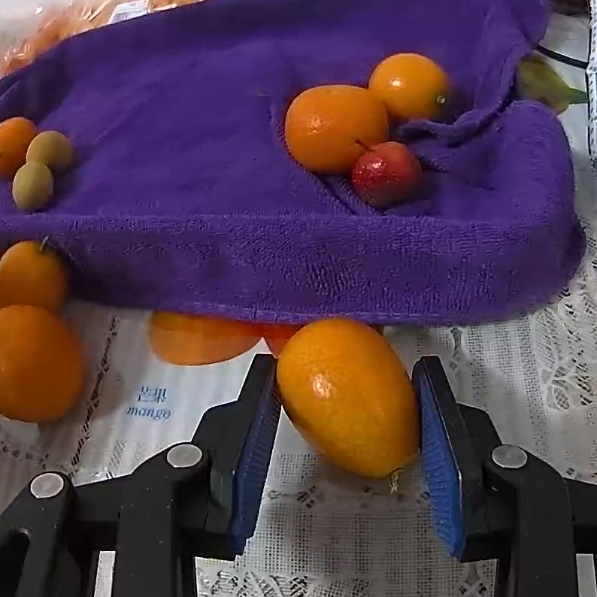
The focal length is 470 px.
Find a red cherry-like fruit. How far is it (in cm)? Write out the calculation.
Pixel: (385, 175)
Endpoints: (355, 190), (417, 159)
Apparent size = √((417 − 355)² + (190 − 159)²) = 69 px
True size ≈ 2.4 cm
Distance = focal length × true size / apparent size = 470 × 2.4 / 69 = 16.3 cm
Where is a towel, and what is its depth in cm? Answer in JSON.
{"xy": [289, 239], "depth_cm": 12.4}
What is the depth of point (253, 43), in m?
0.277
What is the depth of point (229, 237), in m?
0.128
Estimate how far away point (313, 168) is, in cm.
17.3
